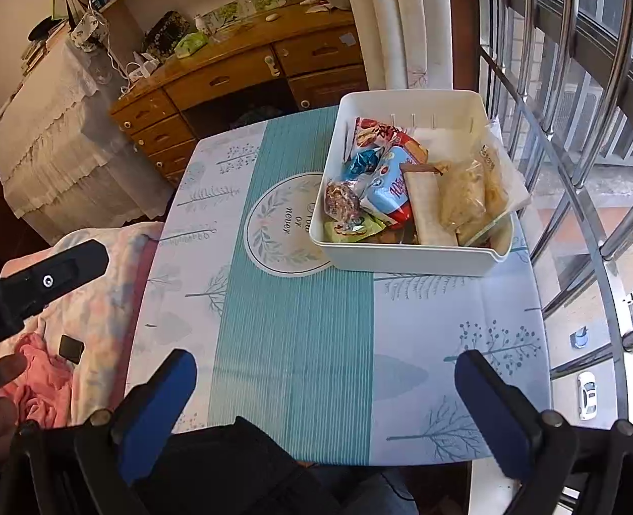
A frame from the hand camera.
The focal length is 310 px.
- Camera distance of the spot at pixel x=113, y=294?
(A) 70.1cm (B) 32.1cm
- (A) 70.1cm
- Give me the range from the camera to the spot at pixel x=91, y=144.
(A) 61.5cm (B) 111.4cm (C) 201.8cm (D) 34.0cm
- (B) 111.4cm
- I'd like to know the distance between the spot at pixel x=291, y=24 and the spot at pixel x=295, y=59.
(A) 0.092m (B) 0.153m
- (B) 0.153m
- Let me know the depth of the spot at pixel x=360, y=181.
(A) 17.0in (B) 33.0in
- (A) 17.0in
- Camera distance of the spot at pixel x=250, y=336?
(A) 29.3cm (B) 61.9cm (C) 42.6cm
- (C) 42.6cm
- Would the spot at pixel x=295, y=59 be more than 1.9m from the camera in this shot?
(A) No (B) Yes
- (A) No
